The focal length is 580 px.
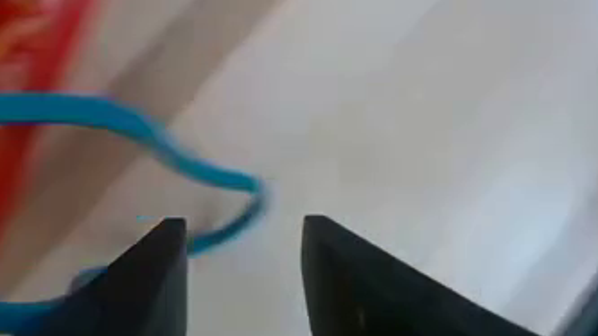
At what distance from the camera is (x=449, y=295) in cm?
7.9

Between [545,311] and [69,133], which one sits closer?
[69,133]

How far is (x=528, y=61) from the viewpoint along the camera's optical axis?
0.179 metres

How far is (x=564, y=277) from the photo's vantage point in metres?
0.193

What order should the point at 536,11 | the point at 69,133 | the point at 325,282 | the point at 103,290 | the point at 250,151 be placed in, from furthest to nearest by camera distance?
1. the point at 536,11
2. the point at 250,151
3. the point at 69,133
4. the point at 325,282
5. the point at 103,290

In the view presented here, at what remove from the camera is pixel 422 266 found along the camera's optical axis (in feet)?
0.548

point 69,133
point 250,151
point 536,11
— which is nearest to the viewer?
point 69,133

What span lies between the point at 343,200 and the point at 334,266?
6.4cm

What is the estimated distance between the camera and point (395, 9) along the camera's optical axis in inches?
6.12

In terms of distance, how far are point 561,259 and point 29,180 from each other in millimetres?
156

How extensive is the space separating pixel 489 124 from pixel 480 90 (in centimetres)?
1.0

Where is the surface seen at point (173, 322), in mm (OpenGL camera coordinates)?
(-18, -22, -81)

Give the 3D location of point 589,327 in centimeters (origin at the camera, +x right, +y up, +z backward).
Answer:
(8.9, -4.9, -20.0)

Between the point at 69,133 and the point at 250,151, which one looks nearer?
the point at 69,133

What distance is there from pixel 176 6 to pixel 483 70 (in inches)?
3.53

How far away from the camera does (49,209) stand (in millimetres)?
118

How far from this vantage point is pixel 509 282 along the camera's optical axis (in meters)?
0.183

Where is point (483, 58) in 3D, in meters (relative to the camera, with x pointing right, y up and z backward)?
(0.050, 0.031, -0.171)

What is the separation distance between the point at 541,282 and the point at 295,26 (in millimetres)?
110

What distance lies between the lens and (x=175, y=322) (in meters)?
0.083

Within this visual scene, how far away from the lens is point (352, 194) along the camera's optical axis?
0.506 feet

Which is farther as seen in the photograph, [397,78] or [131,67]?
[397,78]
